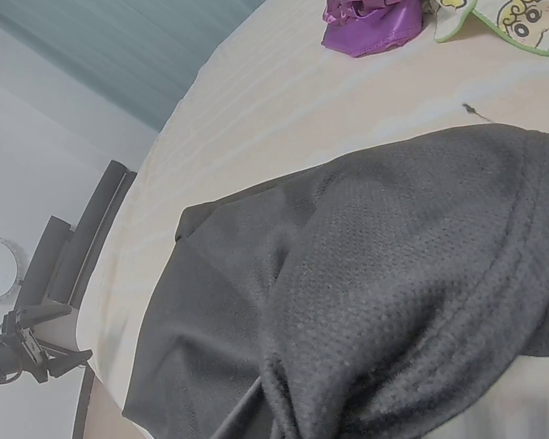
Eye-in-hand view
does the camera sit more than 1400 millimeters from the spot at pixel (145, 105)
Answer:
Yes.
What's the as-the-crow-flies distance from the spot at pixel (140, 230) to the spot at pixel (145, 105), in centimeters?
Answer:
207.6
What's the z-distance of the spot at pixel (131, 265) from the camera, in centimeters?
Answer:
46.2
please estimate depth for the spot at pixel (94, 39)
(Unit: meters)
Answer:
1.612
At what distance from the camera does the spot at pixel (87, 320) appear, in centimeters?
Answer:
57.6
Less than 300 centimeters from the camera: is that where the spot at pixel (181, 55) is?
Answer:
Yes.
